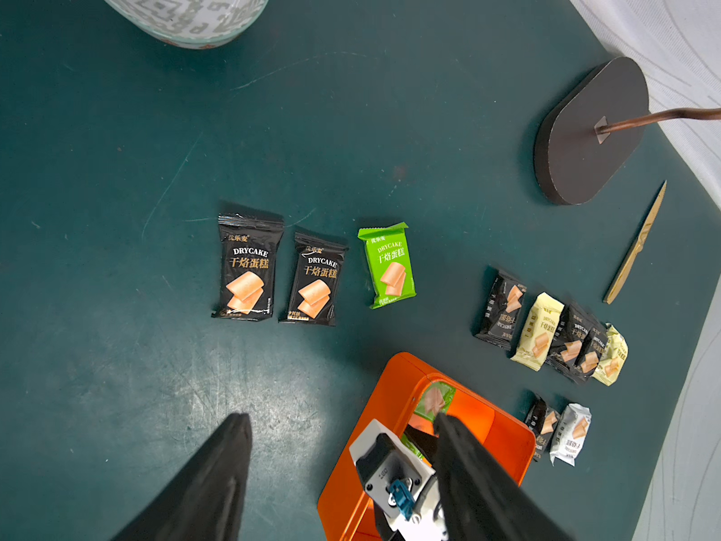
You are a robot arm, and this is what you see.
[request] Should the TCP slide left or right to align with the green cookie packet?
[reply] right
[request] Would the green cookie packet remain out ahead of the end effector after it moves 23 cm forward?
[reply] no
